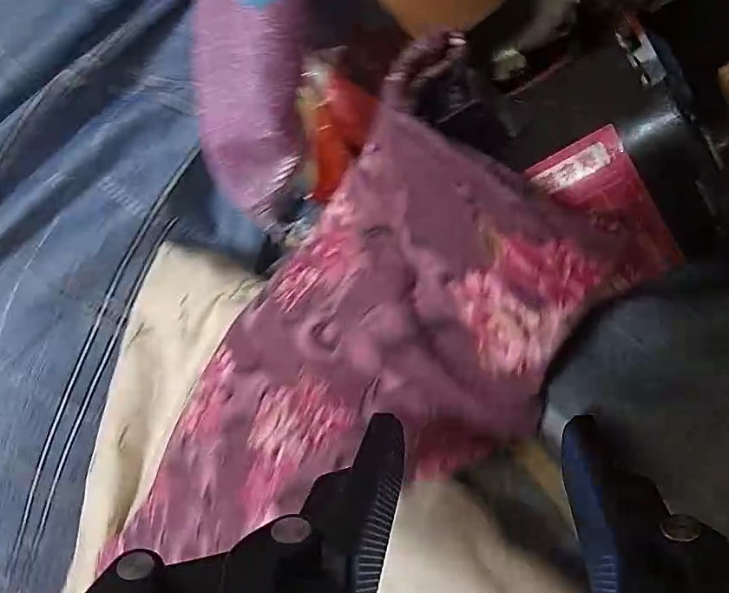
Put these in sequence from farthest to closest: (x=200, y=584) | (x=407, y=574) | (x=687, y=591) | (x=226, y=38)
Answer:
(x=226, y=38)
(x=407, y=574)
(x=200, y=584)
(x=687, y=591)

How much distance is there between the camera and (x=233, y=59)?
152 mm

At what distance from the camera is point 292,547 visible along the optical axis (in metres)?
0.08

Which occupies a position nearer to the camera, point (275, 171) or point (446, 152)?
point (446, 152)

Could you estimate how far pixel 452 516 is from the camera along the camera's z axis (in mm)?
120

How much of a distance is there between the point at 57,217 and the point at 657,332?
35.0 cm

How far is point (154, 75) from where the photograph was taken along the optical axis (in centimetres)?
30.2

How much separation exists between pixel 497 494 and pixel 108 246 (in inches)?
11.63

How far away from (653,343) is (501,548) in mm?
59

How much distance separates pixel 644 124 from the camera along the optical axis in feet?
0.26

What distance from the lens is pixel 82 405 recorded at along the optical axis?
0.34 metres

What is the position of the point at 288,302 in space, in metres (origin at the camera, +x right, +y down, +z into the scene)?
(-0.026, 0.002, 0.179)

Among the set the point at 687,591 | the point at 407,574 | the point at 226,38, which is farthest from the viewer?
the point at 226,38

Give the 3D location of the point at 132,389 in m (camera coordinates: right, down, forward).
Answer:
(-0.152, 0.059, 0.318)

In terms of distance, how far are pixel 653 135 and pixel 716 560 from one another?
0.07 meters

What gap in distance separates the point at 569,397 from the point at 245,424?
11.6 cm

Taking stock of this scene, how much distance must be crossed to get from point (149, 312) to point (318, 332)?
19.7cm

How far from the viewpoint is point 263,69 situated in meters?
0.15

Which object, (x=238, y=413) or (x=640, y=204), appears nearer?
(x=640, y=204)

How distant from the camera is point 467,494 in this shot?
0.12m

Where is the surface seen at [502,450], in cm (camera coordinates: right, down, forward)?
(3.3, 3.9, 12.6)

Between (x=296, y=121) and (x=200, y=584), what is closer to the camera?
(x=200, y=584)

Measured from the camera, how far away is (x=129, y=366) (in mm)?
320
